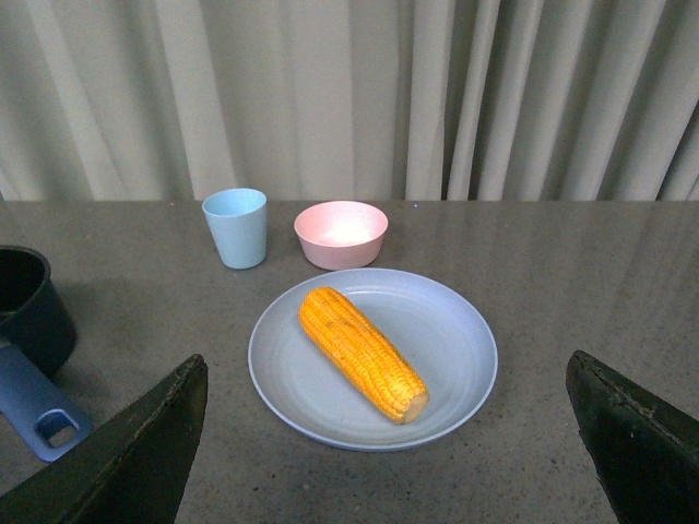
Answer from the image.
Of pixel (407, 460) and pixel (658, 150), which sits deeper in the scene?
The more distant is pixel (658, 150).
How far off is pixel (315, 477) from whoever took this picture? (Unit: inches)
That's 12.7 inches.
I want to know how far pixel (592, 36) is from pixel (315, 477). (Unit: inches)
It's about 26.0 inches.
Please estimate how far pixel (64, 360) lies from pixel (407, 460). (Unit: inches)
Around 13.4 inches, point to point.
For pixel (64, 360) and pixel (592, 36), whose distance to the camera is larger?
Pixel (592, 36) is the farther one.
